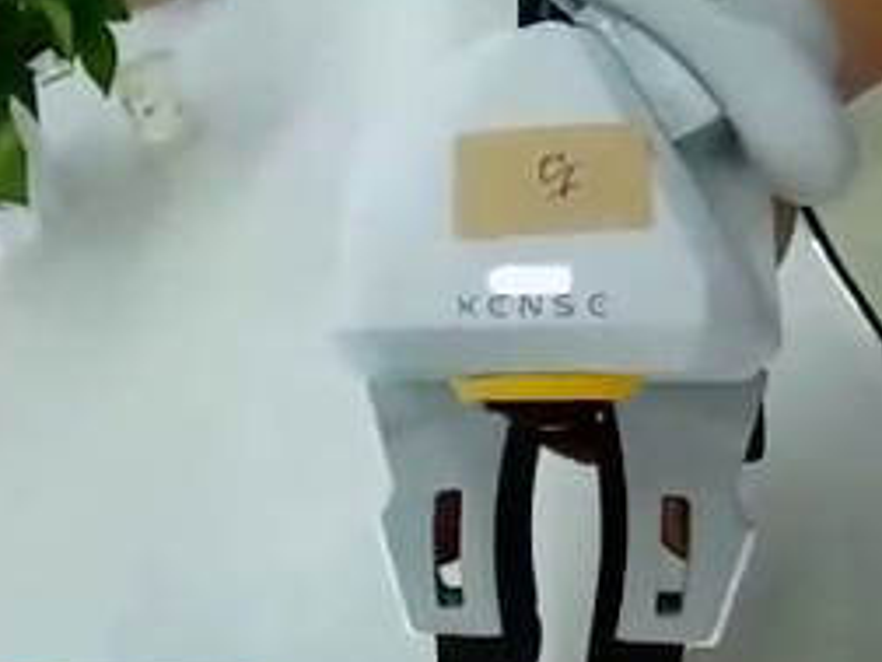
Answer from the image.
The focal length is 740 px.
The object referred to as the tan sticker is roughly 1.0 inches long.
